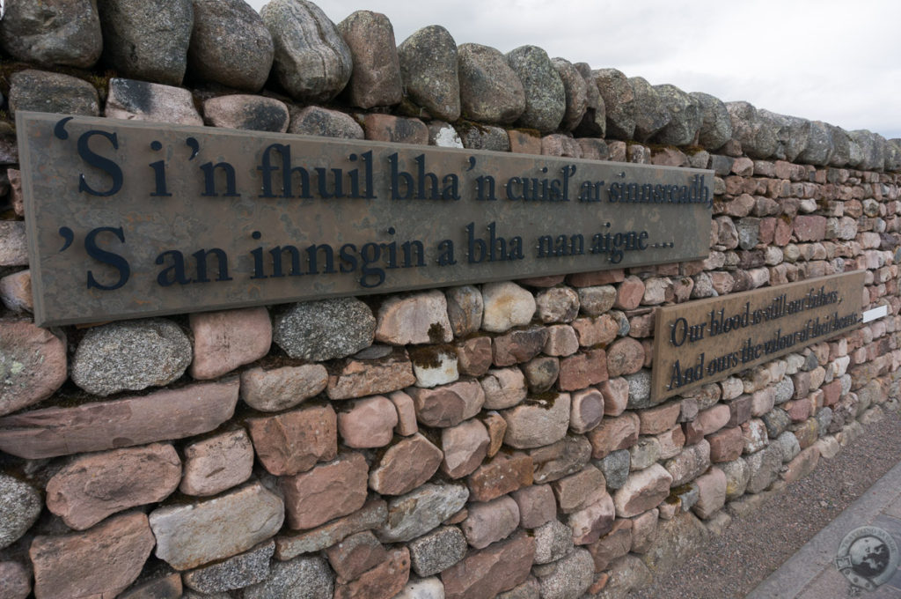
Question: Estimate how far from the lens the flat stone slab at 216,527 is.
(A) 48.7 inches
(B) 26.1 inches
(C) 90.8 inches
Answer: (A) 48.7 inches

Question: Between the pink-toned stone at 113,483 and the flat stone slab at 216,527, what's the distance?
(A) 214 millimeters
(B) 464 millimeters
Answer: (A) 214 millimeters

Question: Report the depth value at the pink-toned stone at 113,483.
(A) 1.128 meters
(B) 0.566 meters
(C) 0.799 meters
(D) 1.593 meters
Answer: (A) 1.128 meters

